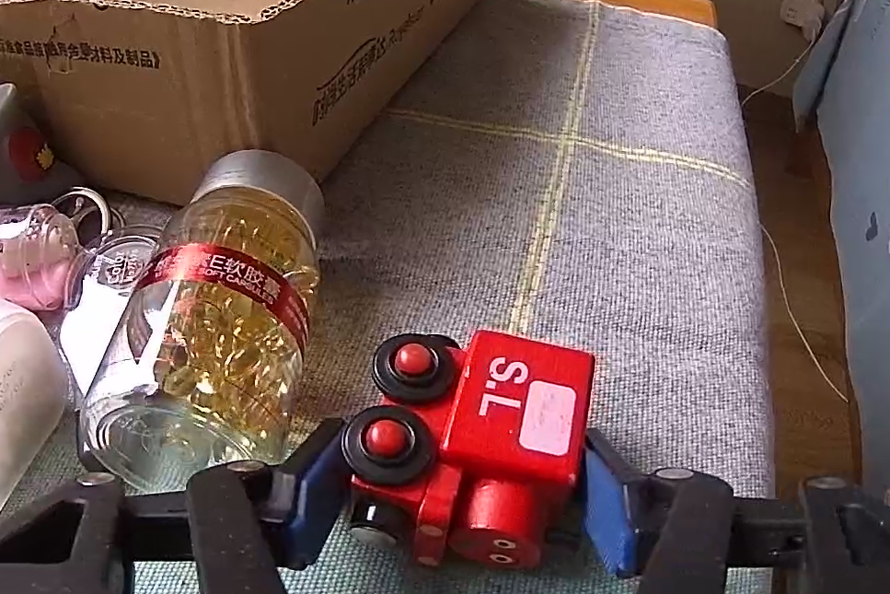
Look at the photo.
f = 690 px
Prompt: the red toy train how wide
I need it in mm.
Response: 44 millimeters.

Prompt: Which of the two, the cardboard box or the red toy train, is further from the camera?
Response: The cardboard box.

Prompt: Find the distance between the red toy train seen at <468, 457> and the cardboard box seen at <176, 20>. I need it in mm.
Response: 140 millimeters.

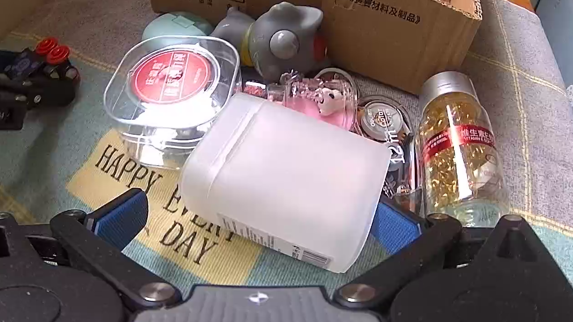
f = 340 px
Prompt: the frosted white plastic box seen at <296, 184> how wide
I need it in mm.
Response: 81 millimeters.

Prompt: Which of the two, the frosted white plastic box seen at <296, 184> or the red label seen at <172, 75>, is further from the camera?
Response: The red label.

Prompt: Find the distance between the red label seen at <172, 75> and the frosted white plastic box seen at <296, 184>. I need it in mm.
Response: 92 millimeters.

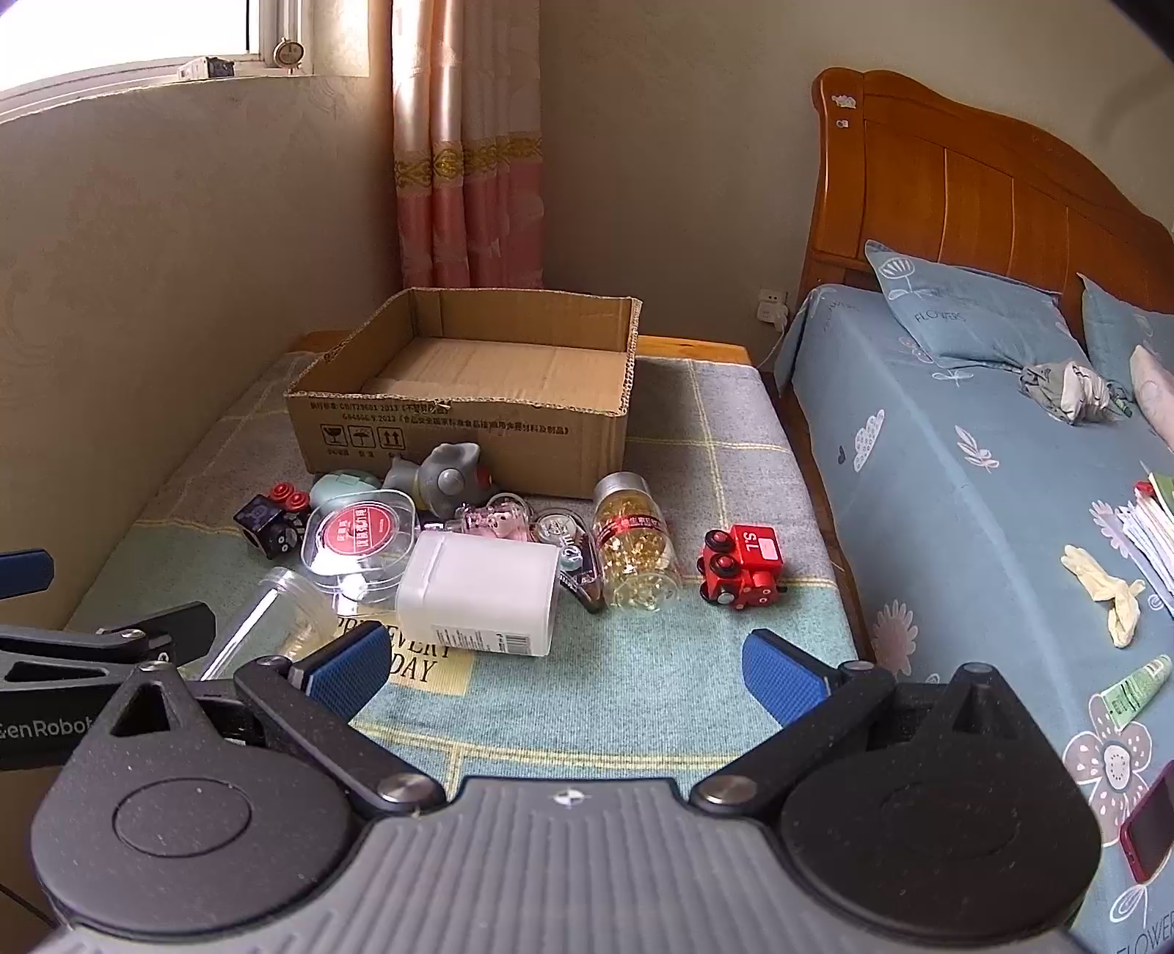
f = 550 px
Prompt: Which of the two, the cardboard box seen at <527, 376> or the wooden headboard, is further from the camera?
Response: The wooden headboard.

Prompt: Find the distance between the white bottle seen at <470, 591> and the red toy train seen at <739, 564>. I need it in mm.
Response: 159 millimeters.

